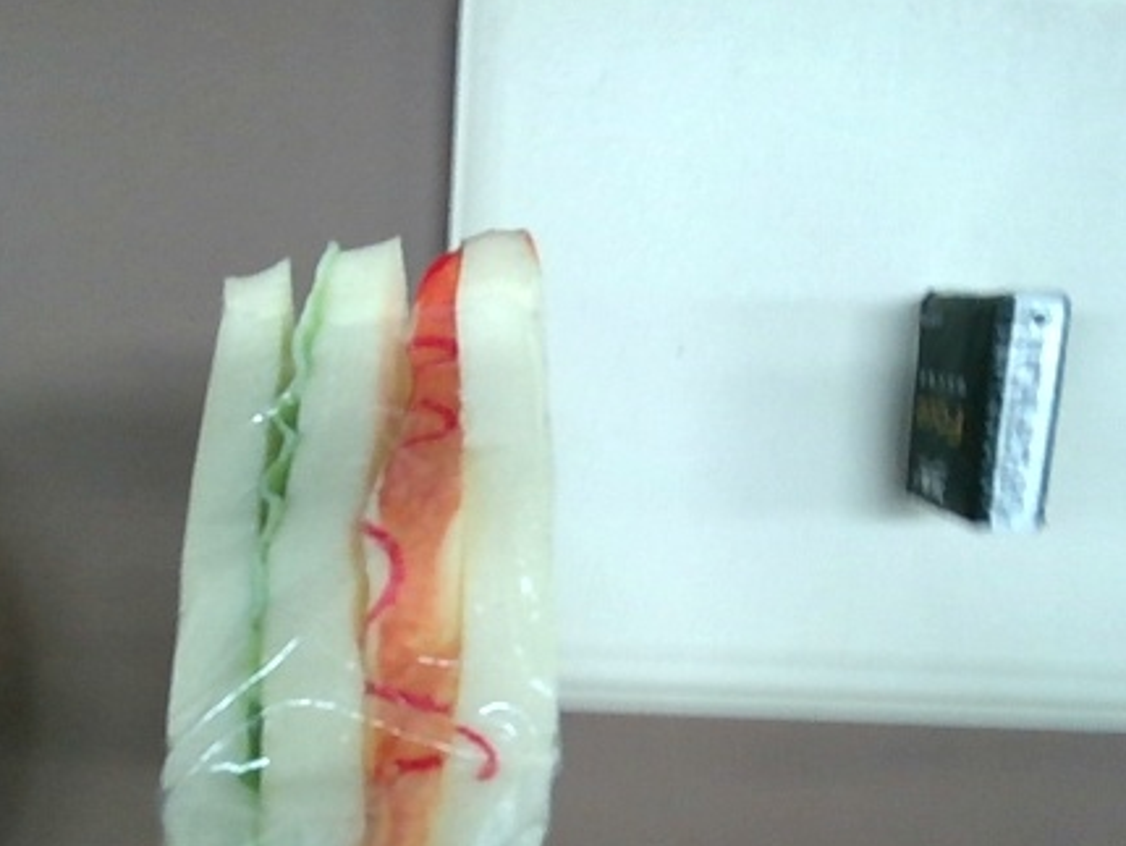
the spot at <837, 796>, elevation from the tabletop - 0.0 cm
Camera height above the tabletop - 36.2 cm
